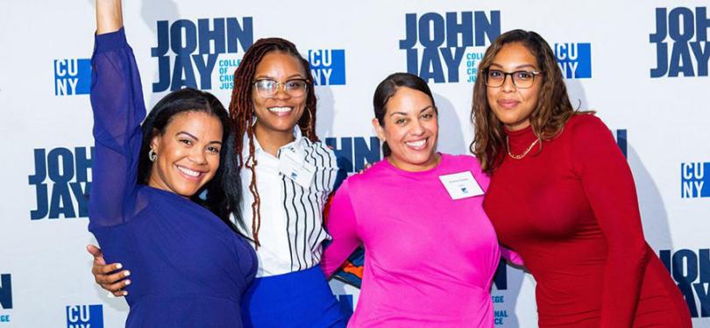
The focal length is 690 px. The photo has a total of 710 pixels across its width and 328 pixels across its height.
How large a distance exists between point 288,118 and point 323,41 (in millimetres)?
813

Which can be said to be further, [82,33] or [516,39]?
[82,33]

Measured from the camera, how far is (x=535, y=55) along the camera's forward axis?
2.17 metres

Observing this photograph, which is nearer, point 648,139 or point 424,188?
point 424,188

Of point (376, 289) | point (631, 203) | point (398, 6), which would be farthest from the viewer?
point (398, 6)

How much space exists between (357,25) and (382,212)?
1.08 metres

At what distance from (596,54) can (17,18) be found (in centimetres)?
254

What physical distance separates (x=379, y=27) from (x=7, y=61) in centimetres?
163

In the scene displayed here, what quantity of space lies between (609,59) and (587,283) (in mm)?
1326

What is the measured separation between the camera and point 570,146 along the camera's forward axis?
203 cm

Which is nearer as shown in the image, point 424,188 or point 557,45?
point 424,188

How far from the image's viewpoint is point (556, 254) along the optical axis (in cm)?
214

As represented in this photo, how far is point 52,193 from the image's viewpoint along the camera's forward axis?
3.08 m

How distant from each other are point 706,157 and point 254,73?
2.04 m

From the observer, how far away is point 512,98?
218cm

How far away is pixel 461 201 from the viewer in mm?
2289

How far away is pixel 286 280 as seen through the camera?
7.38 feet

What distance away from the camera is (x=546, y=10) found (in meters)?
3.03

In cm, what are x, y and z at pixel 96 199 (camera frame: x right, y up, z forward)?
(-62, -8, 165)

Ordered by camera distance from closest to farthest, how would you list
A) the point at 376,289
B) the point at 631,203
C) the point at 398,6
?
1. the point at 631,203
2. the point at 376,289
3. the point at 398,6

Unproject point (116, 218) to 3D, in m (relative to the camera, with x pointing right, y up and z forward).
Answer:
(-0.58, -0.13, 1.68)

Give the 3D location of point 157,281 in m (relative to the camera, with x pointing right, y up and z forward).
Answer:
(-0.50, -0.29, 1.74)

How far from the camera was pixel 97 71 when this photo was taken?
1.56 m
